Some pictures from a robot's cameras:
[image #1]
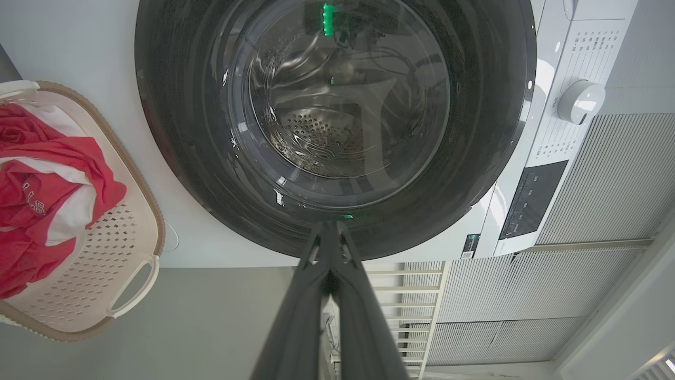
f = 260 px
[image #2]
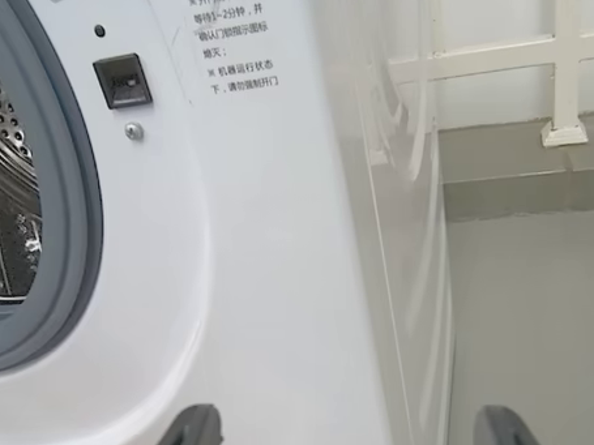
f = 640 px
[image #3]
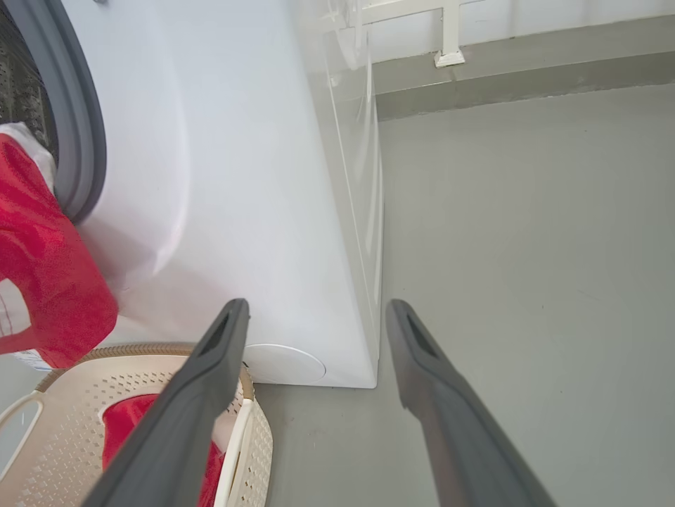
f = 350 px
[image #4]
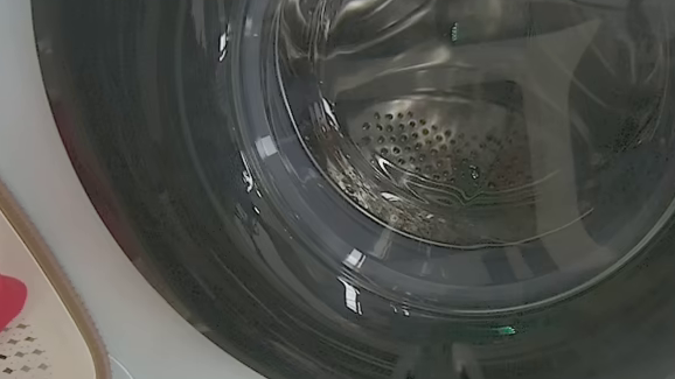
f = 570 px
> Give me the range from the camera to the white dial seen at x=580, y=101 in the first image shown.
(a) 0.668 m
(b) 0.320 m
(b)
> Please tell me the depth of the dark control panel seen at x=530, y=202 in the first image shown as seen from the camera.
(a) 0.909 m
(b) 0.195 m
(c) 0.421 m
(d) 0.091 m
(c)
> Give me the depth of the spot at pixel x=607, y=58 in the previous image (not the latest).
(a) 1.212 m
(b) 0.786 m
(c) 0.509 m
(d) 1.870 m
(b)
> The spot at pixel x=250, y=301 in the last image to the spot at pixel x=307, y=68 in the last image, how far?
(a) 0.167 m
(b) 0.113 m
(a)
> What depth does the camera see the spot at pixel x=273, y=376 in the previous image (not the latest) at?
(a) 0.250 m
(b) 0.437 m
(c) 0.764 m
(b)
